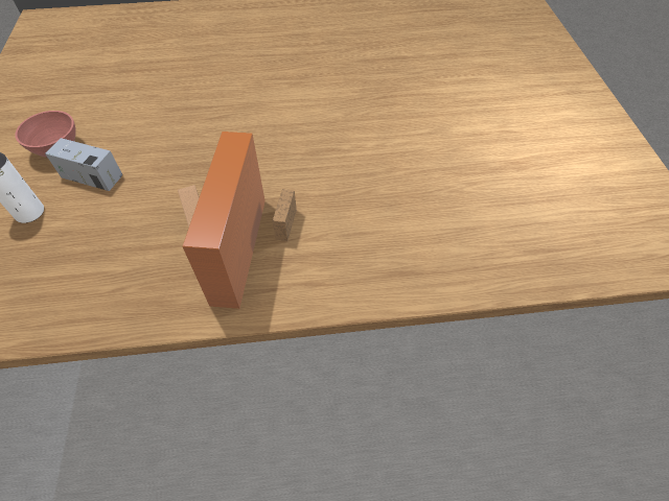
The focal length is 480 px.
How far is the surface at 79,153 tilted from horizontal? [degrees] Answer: 0 degrees
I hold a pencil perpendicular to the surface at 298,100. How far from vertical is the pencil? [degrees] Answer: 0 degrees
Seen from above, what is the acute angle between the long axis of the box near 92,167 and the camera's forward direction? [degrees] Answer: 70 degrees
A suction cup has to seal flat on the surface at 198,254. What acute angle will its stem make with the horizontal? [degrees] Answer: 0 degrees
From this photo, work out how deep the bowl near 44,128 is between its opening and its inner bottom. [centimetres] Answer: 5.2 centimetres
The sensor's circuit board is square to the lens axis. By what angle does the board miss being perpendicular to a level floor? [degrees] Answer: 55 degrees
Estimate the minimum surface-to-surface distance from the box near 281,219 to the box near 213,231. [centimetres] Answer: 3.5 centimetres
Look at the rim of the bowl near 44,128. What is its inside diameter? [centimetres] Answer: 10.3 centimetres
